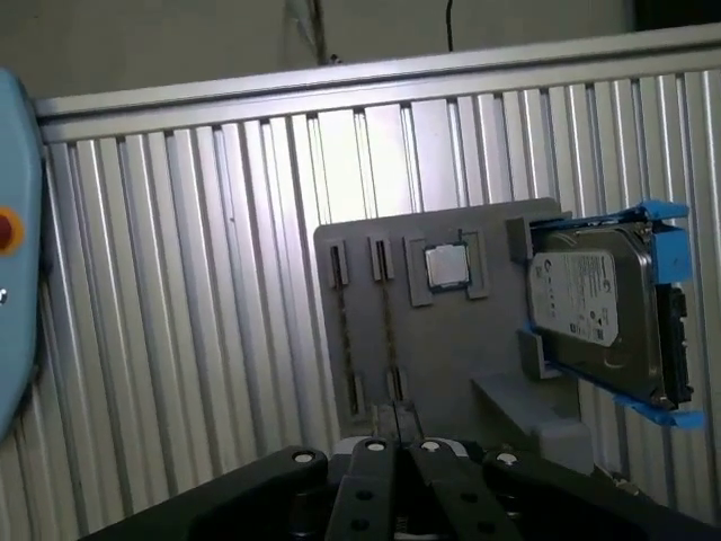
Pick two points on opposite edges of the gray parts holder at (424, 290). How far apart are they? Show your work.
Physical size ≈ 16.6 cm
Edge pixels: (331, 364), (537, 338)
Size in pixels = √((537 - 331)² + (364 - 338)²) = 208 px
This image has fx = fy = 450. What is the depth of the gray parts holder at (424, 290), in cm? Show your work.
Distance from the camera = focal length × physical size / size in pixels = 450 × 16.6 / 208 = 35.9 cm
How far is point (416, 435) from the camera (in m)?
0.124
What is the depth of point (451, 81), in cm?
37.1
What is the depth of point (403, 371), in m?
0.365
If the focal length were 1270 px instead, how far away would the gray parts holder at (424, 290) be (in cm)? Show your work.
Distance from the camera = focal length × physical size / size in pixels = 1270 × 16.6 / 208 = 101.4 cm
